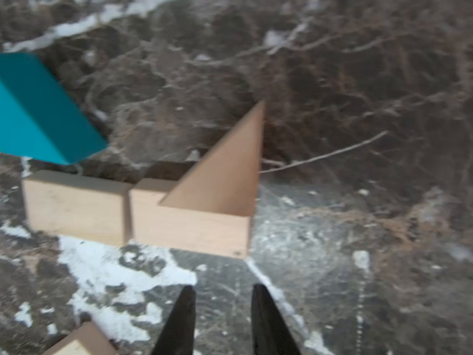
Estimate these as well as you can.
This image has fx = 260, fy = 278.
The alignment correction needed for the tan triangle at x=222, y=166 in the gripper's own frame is 0.1 cm left and 3.8 cm up.
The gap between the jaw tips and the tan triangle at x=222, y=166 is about 4.5 cm.
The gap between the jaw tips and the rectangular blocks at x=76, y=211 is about 9.3 cm.
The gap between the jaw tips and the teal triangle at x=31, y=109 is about 10.9 cm.
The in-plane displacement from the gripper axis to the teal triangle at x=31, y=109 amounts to 8.4 cm left and 5.1 cm up.
